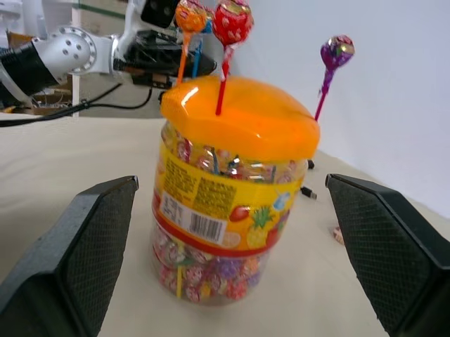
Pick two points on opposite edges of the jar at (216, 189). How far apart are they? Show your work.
True size ≈ 12.2 cm
Edge pixels: (155, 184), (295, 197)
Apparent size = √((295 − 155)² + (197 − 184)²) = 141 px
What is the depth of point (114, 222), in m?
0.080
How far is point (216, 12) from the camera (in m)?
0.174
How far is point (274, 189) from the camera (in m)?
0.217
